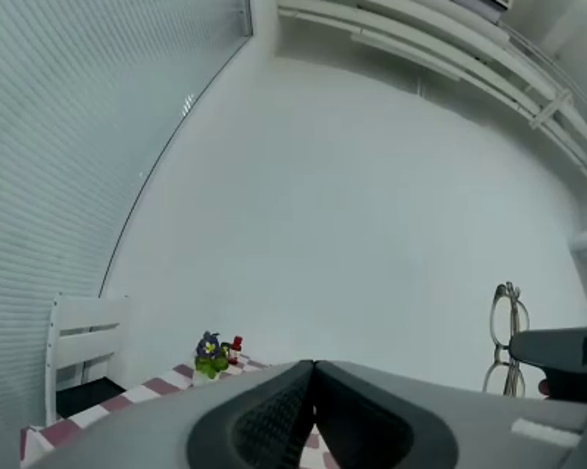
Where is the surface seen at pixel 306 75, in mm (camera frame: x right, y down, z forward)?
(70, -1041, 1305)

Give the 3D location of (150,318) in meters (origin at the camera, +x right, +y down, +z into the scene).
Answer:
(-0.671, 0.375, 0.905)

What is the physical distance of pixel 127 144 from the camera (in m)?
0.645

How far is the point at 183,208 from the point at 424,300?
4.108 feet

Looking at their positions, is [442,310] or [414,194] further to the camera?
[414,194]

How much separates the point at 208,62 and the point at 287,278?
1.035 metres

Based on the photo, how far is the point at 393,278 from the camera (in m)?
0.953

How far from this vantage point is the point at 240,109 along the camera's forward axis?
1216 mm

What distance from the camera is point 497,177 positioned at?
1.124 metres

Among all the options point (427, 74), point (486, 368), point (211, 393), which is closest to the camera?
point (211, 393)

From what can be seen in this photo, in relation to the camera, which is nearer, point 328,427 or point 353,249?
point 328,427

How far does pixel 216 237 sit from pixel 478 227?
140.2cm

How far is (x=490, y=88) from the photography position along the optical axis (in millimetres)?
1025

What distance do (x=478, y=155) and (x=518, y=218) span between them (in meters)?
0.498

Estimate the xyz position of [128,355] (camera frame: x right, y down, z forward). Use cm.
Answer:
(-79.6, 54.9, 84.3)

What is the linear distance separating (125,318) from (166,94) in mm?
895

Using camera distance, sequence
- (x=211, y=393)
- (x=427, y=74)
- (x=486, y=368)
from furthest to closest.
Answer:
(x=427, y=74) → (x=486, y=368) → (x=211, y=393)

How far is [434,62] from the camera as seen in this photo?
1.070 metres

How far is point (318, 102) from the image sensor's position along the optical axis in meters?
1.236

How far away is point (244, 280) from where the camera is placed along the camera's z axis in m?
0.957

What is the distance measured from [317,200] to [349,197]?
161mm

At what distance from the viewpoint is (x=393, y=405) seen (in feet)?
0.188

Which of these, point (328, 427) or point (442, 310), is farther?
point (442, 310)
